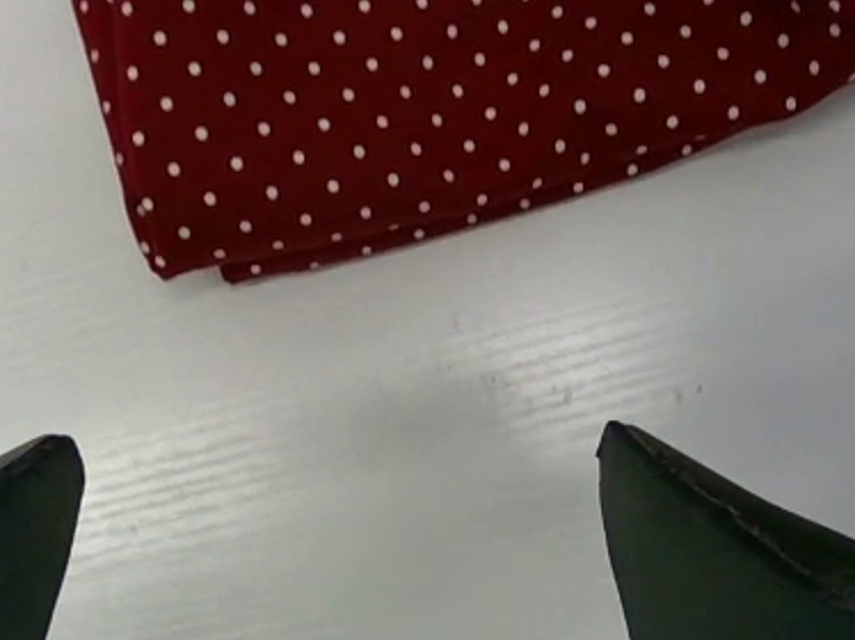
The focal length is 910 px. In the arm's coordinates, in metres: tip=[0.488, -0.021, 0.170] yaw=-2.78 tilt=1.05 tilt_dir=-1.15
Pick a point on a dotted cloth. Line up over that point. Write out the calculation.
Dotted cloth: at (405, 10)
Spot straight below the gripper: (398, 471)
Gap right in the image ≈ 0.007 m
Gap up in the image ≈ 0.129 m
Image right, in the arm's axes = (cos(yaw), sin(yaw)) = (cos(-2.78), sin(-2.78)) = (-0.935, -0.354)
Image up, in the arm's axes = (-sin(yaw), cos(yaw)) = (0.354, -0.935)
Move = gap right · image right + gap up · image up = 0.007 · (-0.935, -0.354) + 0.129 · (0.354, -0.935) = (0.039, -0.123) m
Goal = tip + move = (0.488, -0.021) + (0.039, -0.123) = (0.527, -0.144) m
Length of the move = √(0.039² + (-0.123)²) = 0.129 m
Lined up before moving (within 0.02 m)? 0.129 ≥ 0.02, so no
